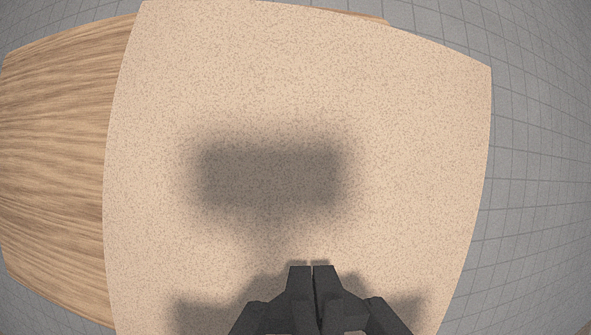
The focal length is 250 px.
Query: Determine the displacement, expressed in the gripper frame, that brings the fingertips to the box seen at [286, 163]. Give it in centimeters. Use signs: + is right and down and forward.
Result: [-1.0, -4.3, 2.2]
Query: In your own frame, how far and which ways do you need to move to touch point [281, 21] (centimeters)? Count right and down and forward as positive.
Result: [-1.2, -10.5, 4.1]
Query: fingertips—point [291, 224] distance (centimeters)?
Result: 2.4
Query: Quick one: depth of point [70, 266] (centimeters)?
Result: 12.8
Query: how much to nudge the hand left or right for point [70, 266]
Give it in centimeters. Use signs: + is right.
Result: -17.8
